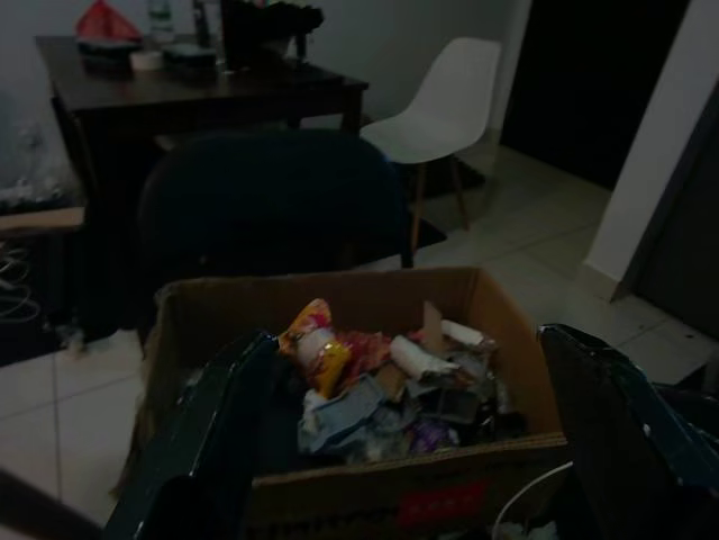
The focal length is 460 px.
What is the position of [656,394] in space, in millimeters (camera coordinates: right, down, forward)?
(48, 20, 77)

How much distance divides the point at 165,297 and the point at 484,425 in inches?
17.66

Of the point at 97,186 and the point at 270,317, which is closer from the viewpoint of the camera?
the point at 270,317

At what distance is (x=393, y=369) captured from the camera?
62.3 cm

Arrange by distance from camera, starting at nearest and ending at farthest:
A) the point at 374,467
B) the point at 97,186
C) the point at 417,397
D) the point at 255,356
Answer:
1. the point at 255,356
2. the point at 374,467
3. the point at 417,397
4. the point at 97,186

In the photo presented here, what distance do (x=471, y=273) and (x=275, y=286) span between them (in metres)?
0.301

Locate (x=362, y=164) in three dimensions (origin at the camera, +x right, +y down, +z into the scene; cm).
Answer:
(-0.3, -17.6, 76.4)

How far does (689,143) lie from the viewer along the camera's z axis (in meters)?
1.404

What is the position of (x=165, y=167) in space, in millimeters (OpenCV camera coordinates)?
(-289, -153, 675)

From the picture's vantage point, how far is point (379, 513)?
0.478 metres

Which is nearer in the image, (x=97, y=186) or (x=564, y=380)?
(x=564, y=380)

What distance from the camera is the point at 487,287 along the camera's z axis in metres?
0.712

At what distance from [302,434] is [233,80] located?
36.94 inches

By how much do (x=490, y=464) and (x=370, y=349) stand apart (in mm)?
218

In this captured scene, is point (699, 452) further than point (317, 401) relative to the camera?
No

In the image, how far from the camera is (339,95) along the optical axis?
1187 mm

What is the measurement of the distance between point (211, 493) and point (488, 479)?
48.9 cm

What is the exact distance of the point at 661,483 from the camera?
68 millimetres

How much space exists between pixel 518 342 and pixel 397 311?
0.622ft

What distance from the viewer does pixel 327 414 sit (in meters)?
0.563

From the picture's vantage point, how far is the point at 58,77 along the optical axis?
43.44 inches

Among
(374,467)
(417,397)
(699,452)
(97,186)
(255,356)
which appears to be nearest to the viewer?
(699,452)

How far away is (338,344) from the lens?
0.587m
